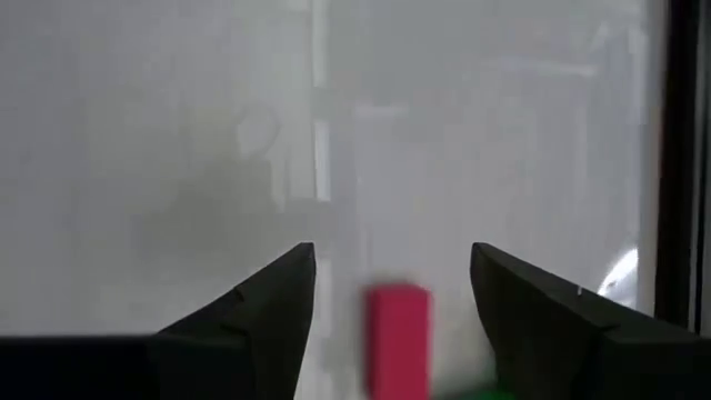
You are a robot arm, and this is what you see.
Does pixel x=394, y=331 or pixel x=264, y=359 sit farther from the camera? Pixel x=394, y=331
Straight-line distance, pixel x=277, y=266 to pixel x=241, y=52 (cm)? 12 centimetres
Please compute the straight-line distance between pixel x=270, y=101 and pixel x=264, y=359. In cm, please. 13 centimetres
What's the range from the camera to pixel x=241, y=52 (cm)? 16 centimetres
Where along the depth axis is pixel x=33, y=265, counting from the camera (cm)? 14 centimetres
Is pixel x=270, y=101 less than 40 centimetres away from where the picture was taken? Yes
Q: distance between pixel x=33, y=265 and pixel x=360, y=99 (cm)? 16 centimetres
